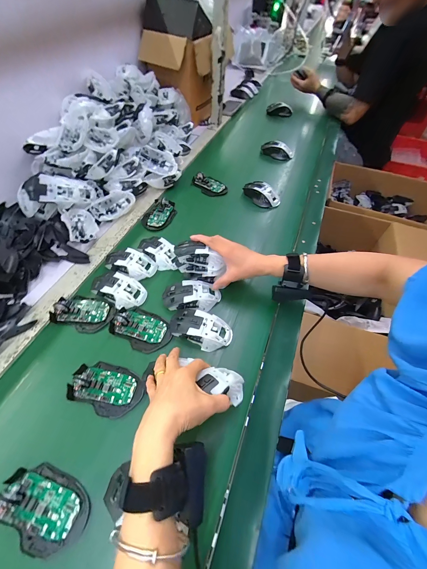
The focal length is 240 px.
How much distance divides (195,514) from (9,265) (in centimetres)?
55.4

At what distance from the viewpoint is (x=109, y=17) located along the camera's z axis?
0.760 m

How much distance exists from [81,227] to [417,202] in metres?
1.345

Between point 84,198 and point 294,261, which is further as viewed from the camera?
point 84,198

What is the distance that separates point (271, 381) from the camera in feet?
1.359

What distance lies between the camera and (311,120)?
3.783ft

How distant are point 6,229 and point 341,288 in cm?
73.6

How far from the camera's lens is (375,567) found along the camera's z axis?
15.7 centimetres

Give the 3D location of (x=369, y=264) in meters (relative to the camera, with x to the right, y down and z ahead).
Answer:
(0.252, -0.032, 0.394)

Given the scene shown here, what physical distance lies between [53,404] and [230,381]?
11.24 inches

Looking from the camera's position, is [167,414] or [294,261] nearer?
[167,414]

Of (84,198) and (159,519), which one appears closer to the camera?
(159,519)

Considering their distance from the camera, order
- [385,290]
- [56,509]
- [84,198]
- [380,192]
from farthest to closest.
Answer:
1. [380,192]
2. [84,198]
3. [385,290]
4. [56,509]

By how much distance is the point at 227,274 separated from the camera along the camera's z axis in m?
0.477

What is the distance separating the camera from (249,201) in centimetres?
71.8

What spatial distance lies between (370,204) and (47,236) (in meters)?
1.250

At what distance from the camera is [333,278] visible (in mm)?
425

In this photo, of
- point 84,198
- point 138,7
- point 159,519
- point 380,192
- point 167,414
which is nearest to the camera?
point 159,519

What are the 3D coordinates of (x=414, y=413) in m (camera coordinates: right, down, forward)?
(0.161, 0.103, 0.196)

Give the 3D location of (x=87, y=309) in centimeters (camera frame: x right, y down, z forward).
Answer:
(-24.7, 4.8, 47.9)

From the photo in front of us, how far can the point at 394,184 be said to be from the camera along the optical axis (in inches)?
44.15

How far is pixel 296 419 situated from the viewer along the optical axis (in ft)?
1.498

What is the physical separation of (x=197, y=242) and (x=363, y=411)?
1.209ft
